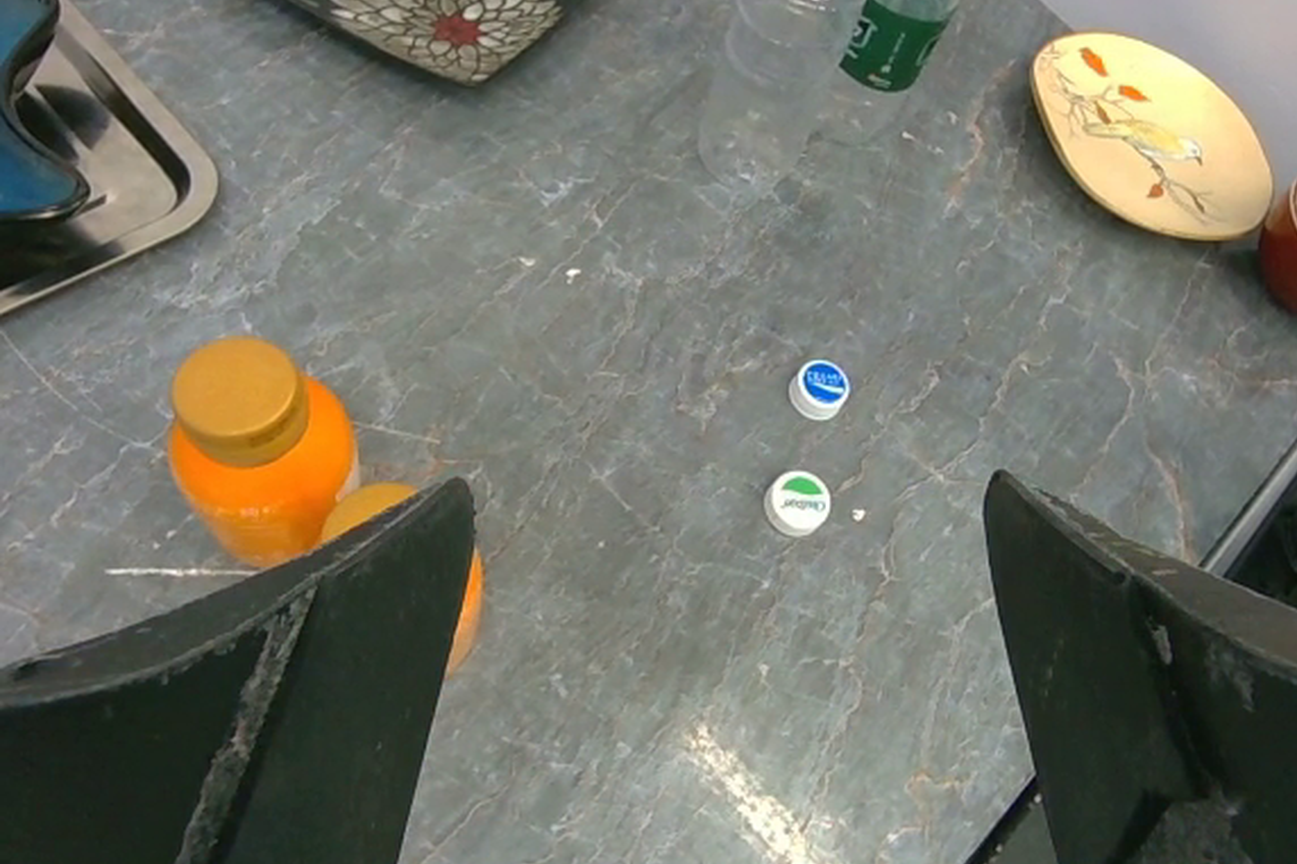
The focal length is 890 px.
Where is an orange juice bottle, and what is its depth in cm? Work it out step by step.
Position in the image: (264, 452)
Endpoints: (195, 507), (318, 384)
Span in the image = sqrt((318 - 195)^2 + (507 - 384)^2) = 174 px
Real span ≈ 6.0 cm
Depth = focal length * real span / span in the image = 890 * 6.0 / 174 = 30.7 cm
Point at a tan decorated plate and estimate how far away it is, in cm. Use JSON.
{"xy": [1146, 134], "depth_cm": 67.5}
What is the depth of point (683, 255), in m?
0.52
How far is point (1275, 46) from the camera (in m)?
0.68
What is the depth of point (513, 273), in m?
0.48
